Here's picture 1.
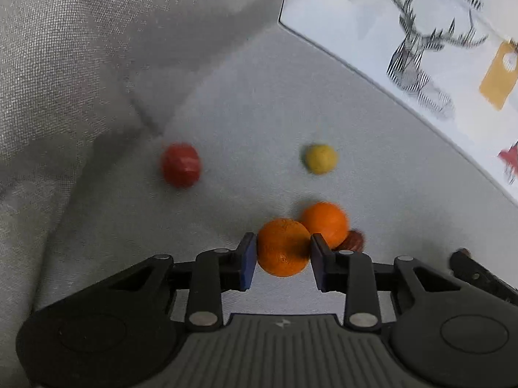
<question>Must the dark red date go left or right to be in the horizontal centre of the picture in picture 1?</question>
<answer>Left</answer>
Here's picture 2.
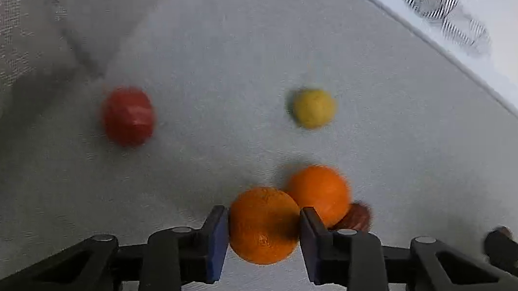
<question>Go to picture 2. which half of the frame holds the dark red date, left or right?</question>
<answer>Right</answer>
